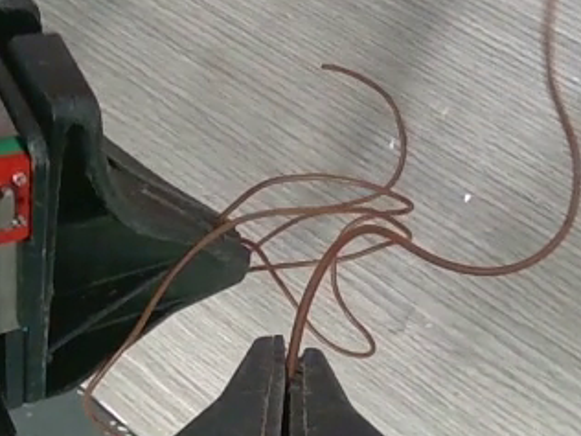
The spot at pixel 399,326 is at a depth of 27.3 centimeters.
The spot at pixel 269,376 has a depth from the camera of 11.9 centimeters.
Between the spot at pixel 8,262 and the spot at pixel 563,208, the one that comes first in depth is the spot at pixel 8,262.
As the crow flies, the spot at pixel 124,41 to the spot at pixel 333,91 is 10.1 centimeters.
